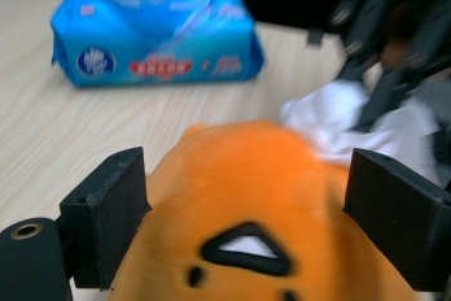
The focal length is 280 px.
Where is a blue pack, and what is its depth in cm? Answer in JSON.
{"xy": [138, 36], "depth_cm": 26.2}
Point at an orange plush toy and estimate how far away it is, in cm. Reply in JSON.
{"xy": [249, 236], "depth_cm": 8.5}
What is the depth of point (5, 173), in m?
0.217
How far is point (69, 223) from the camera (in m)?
0.065
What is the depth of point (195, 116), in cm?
27.2
